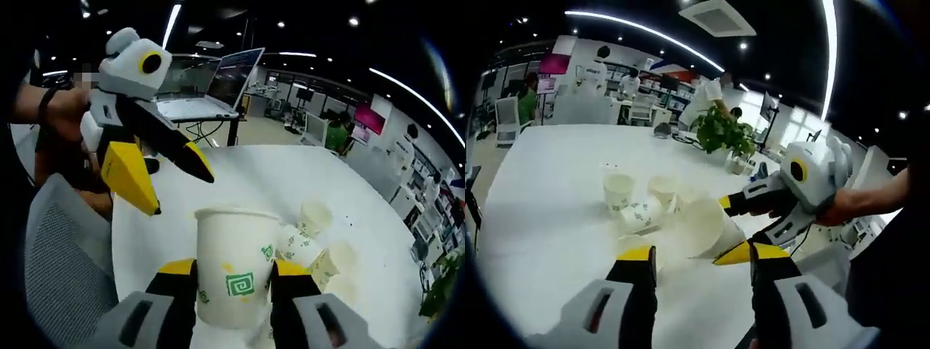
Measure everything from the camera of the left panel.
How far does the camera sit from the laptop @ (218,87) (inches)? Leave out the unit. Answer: 20.6
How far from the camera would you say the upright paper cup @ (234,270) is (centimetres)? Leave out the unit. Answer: 7.6
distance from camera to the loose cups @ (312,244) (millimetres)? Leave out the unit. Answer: 221
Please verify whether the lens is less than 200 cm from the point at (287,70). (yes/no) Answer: No.
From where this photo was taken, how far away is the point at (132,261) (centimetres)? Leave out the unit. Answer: 19.4
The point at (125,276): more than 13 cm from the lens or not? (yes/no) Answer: Yes.
